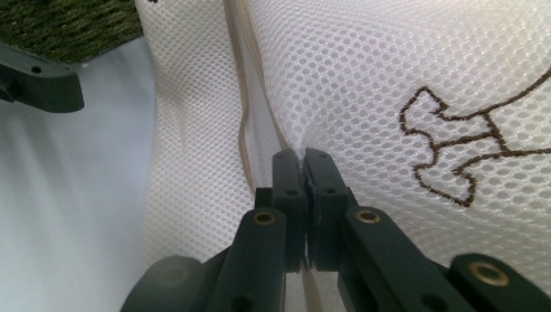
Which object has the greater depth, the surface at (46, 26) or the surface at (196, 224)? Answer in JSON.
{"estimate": "surface at (46, 26)"}

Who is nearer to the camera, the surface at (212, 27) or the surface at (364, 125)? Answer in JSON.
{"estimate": "surface at (364, 125)"}

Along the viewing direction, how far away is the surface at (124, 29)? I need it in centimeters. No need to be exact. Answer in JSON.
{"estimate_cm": 25}

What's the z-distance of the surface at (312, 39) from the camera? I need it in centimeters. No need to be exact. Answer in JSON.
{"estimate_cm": 12}

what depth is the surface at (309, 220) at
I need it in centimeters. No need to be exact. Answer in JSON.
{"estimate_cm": 8}

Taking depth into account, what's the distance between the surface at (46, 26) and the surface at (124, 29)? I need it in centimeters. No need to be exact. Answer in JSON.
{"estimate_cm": 6}

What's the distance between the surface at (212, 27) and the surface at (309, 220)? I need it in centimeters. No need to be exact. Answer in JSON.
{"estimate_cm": 19}

